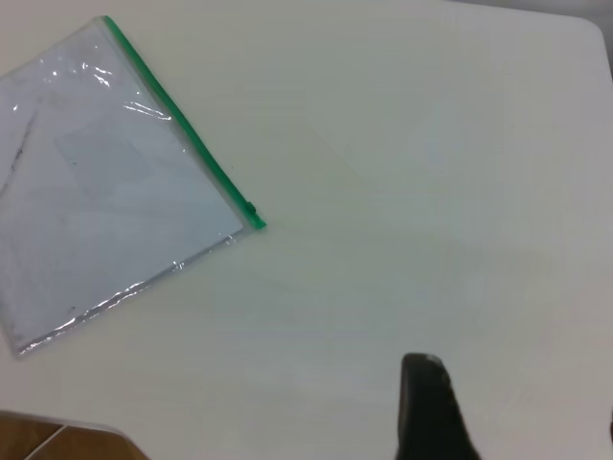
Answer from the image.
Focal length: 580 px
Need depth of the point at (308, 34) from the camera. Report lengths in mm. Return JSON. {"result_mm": 701}
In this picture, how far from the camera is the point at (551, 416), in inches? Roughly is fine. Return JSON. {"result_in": 18}
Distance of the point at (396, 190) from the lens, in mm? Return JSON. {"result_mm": 579}
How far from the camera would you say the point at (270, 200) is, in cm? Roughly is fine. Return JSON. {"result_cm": 57}
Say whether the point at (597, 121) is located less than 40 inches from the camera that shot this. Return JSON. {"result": true}
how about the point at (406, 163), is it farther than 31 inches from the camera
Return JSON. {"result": false}
